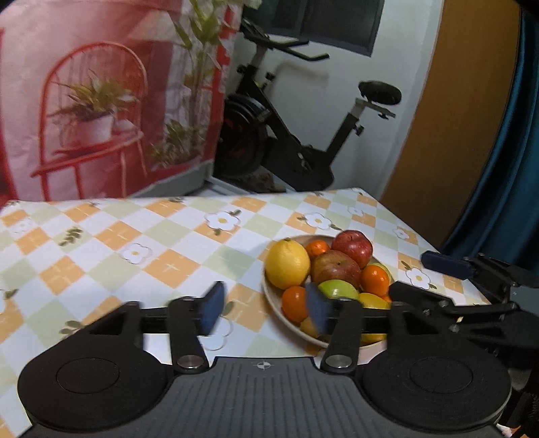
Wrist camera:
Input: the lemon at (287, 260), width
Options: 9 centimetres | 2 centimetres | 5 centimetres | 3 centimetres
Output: 5 centimetres
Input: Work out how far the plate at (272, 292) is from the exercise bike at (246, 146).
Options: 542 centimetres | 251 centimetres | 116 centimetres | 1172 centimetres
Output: 116 centimetres
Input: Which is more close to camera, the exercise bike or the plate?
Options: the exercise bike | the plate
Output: the plate
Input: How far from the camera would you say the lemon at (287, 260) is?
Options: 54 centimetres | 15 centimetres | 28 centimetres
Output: 28 centimetres
